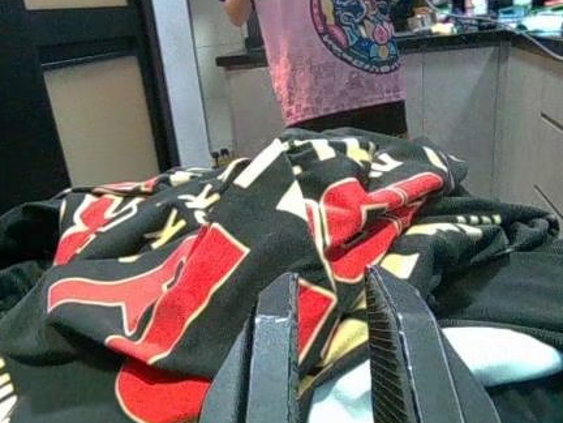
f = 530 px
Operator: Is the spot at pixel 289,294 or the spot at pixel 477,359 the nearer one? Reply in plain English.
Robot: Of the two, the spot at pixel 289,294 and the spot at pixel 477,359, the one nearest the camera is the spot at pixel 289,294.
Operator: Is the spot at pixel 326,34 or the spot at pixel 21,95 the nearer one? Reply in plain English.
Robot: Of the two, the spot at pixel 326,34 and the spot at pixel 21,95, the one nearest the camera is the spot at pixel 21,95.
Operator: Is the spot at pixel 395,169 or the spot at pixel 82,86 the nearer one? Reply in plain English.
Robot: Of the two, the spot at pixel 395,169 and the spot at pixel 82,86, the one nearest the camera is the spot at pixel 395,169.
Operator: Is the spot at pixel 101,81 in excess of 200cm from the lens? (yes/no)
Robot: No
Operator: Please give distance of the spot at pixel 395,169 from the spot at pixel 82,86. Measure in centimeters. Reply in plain English.
Robot: The distance of the spot at pixel 395,169 from the spot at pixel 82,86 is about 75.1cm.
